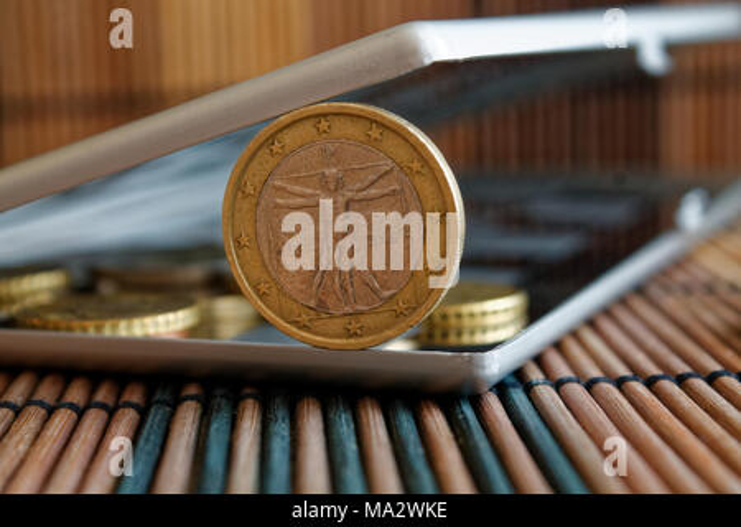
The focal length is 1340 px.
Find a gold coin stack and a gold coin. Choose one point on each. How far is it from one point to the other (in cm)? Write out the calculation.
Gold coin stack: pixel (114, 315), depth: about 14.7 cm
Gold coin: pixel (340, 186), depth: about 13.1 cm
Gap across the image: about 2.9 cm
Depth gap = 14.7 - 13.1 = 1.6 cm
Distance = sqrt(gap across the image^2 + depth gap^2) = sqrt(2.9^2 + 1.6^2) = 3.3 cm
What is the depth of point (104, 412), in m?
0.13
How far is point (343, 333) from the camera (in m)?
0.13
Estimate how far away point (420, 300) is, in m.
0.13
